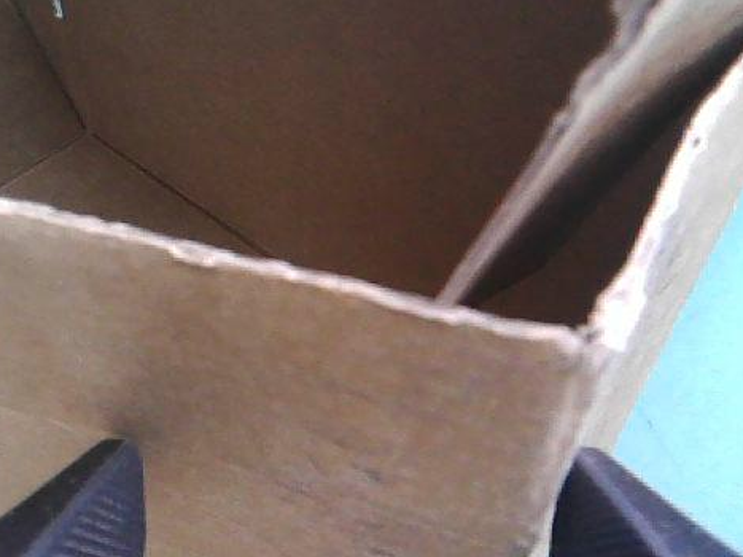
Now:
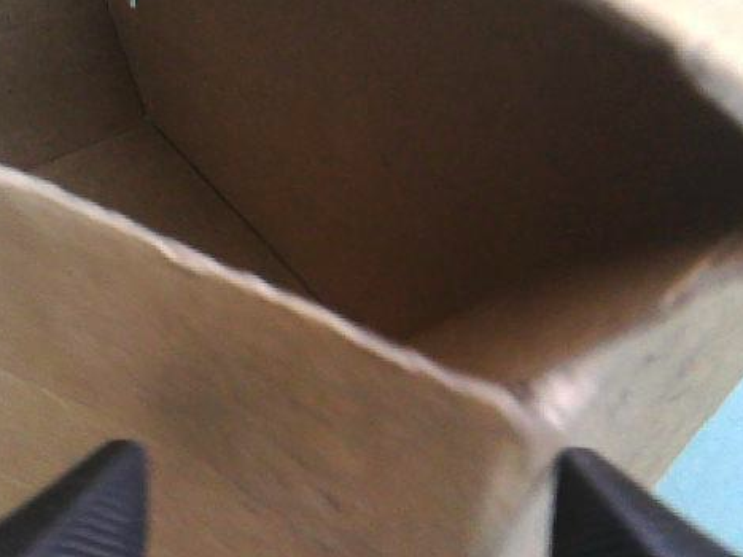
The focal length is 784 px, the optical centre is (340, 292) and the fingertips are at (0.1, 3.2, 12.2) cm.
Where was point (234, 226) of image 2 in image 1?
[193, 217]
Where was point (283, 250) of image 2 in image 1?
[248, 232]
